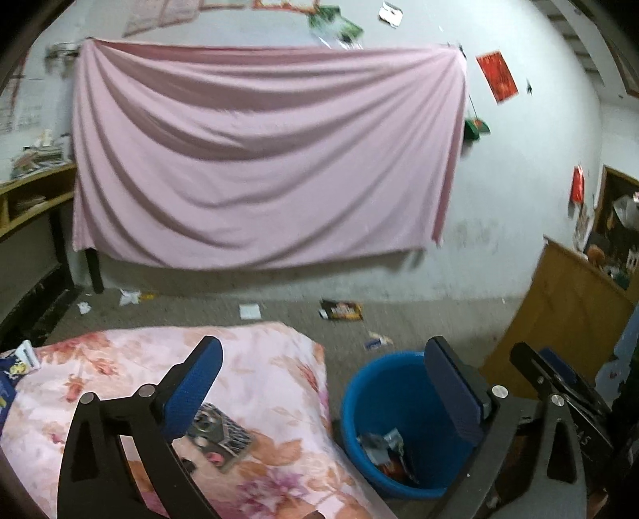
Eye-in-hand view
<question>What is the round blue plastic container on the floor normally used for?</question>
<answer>It is normally used for holding rubbish or carrying things.</answer>
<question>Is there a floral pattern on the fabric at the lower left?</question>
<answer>Yes, it has a floral pattern.</answer>
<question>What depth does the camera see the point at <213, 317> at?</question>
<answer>1021 millimetres</answer>
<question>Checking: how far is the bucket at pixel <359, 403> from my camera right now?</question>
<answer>321 millimetres</answer>
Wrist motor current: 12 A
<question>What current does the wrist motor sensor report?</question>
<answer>12 A</answer>
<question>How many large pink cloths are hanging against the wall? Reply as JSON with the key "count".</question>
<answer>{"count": 1}</answer>
